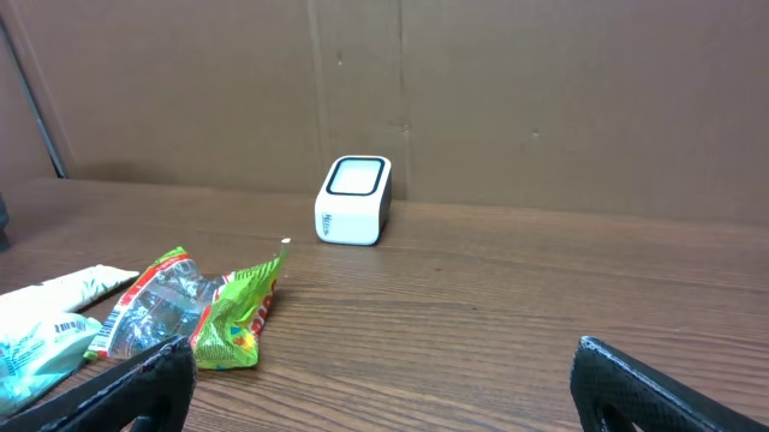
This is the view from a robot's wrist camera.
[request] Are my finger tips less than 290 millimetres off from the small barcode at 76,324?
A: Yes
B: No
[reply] B: No
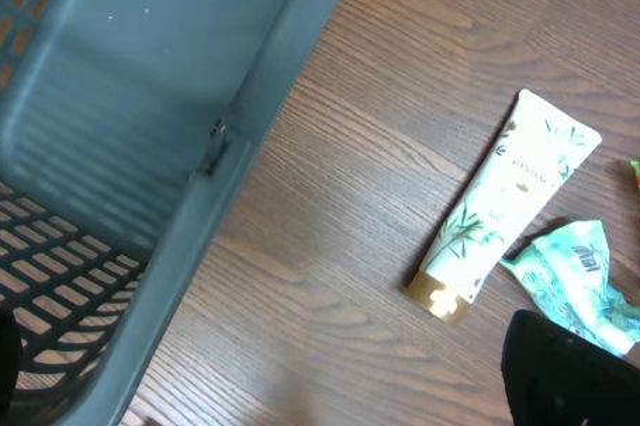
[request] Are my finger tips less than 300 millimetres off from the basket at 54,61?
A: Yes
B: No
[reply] B: No
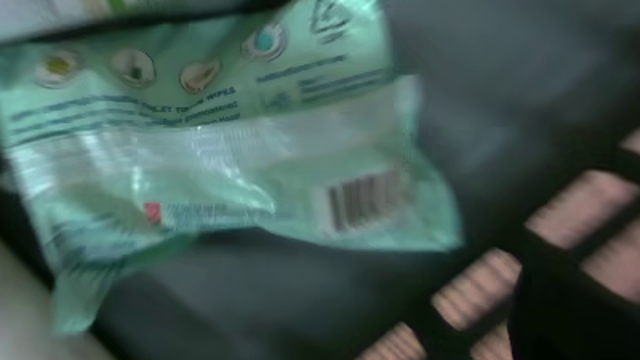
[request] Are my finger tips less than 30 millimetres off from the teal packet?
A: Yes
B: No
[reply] B: No
